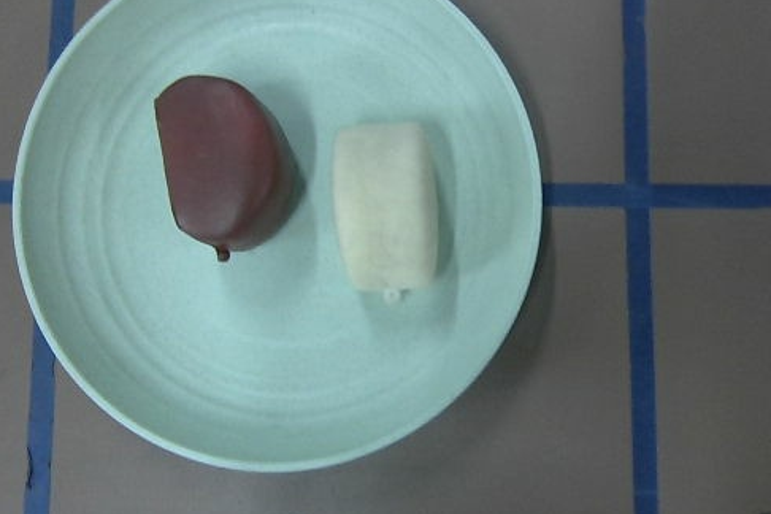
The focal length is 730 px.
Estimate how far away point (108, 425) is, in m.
0.293
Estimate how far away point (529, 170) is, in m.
0.276
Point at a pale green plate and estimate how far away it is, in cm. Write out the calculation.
Location: (253, 364)
Endpoints: (15, 205), (540, 205)
Size in pixels = 540 - 15 = 525 px
True size ≈ 19.8 cm
Distance from the camera = focal length × true size / size in pixels = 730 × 19.8 / 525 = 27.5 cm
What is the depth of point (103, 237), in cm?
29.4
